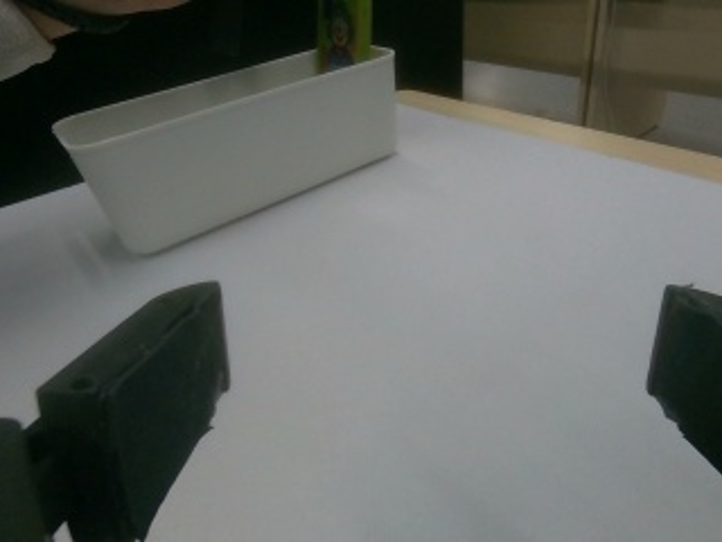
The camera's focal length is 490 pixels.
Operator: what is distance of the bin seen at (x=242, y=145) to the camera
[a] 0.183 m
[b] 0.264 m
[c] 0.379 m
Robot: [c] 0.379 m
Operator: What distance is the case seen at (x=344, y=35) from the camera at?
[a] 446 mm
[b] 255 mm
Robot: [a] 446 mm
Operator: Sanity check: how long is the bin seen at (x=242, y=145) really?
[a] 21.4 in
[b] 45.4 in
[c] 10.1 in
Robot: [c] 10.1 in
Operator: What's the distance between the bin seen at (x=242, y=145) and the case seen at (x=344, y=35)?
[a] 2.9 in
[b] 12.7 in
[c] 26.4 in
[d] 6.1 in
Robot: [d] 6.1 in
